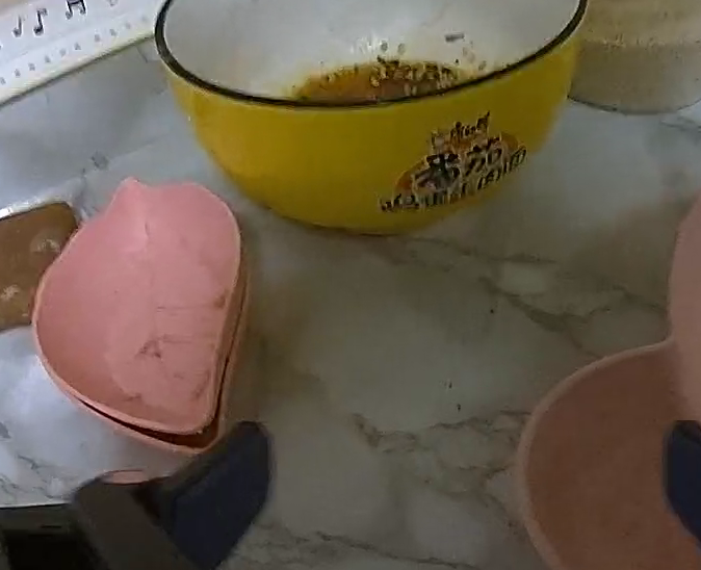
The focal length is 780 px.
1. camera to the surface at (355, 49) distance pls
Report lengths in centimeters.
28.9
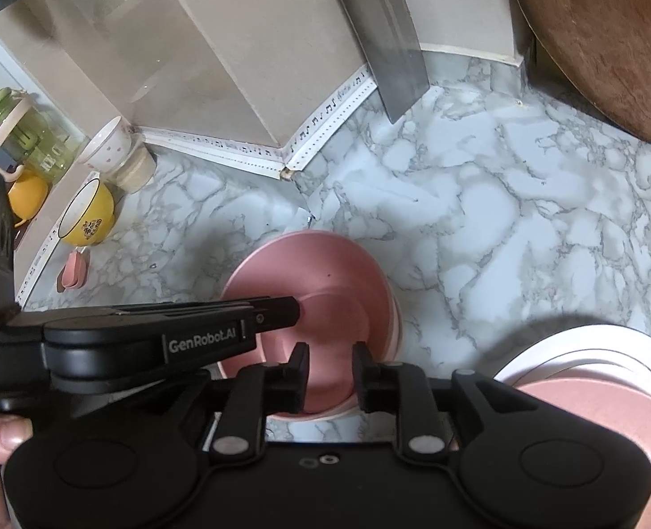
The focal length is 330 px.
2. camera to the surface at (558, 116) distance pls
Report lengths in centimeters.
28.9
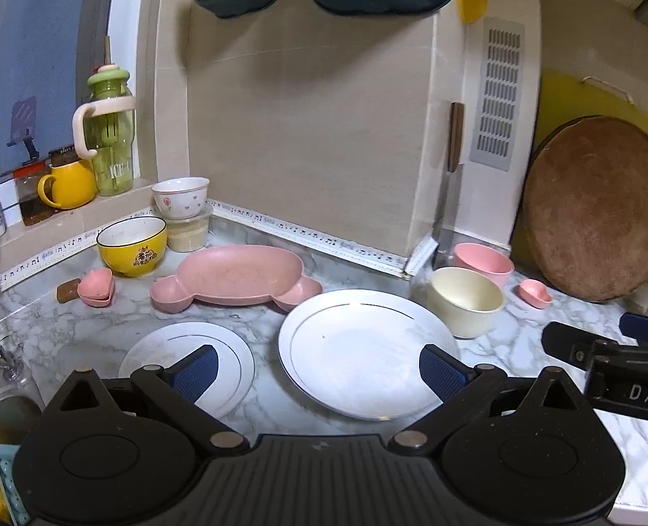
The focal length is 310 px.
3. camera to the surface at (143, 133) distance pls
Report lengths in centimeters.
54.2
